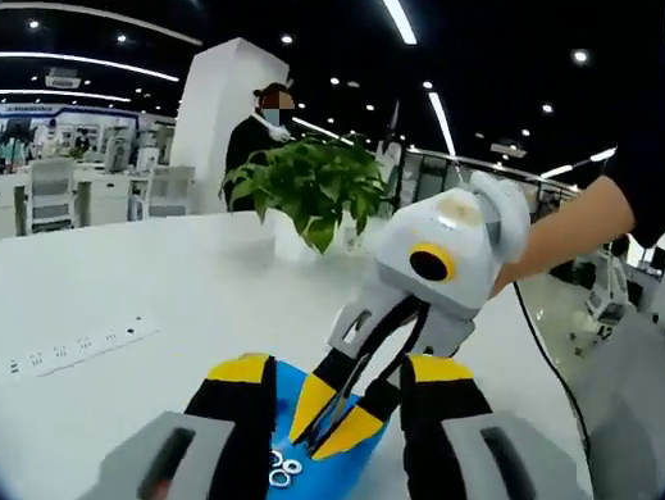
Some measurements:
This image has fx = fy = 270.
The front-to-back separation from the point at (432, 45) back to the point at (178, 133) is 0.64 m.
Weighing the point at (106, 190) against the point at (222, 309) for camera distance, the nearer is the point at (222, 309).
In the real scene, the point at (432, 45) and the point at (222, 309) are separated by 3.39 m, point to point.
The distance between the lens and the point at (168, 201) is 2.17 m.
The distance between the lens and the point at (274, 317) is 0.42 m.
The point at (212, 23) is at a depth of 2.20 m.
